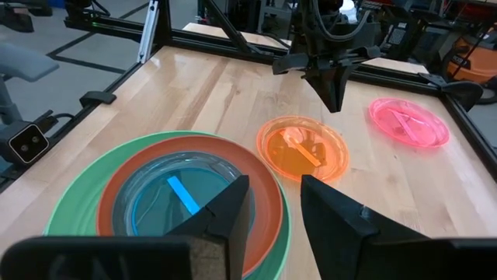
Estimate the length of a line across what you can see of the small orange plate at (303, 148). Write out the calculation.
True size ~ 16.0 cm
Edge pixels: (258, 148), (346, 148)
Size in pixels = 346 - 258 = 88 px
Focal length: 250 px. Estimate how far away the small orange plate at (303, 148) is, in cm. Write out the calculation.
Depth = focal length * true size / size in pixels = 250 * 16.0 / 88 = 45.5 cm
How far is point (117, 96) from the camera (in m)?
0.49
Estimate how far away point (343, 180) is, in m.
0.40
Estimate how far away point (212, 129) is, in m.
0.45
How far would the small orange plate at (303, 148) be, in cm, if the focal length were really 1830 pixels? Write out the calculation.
Depth = focal length * true size / size in pixels = 1830 * 16.0 / 88 = 332.7 cm
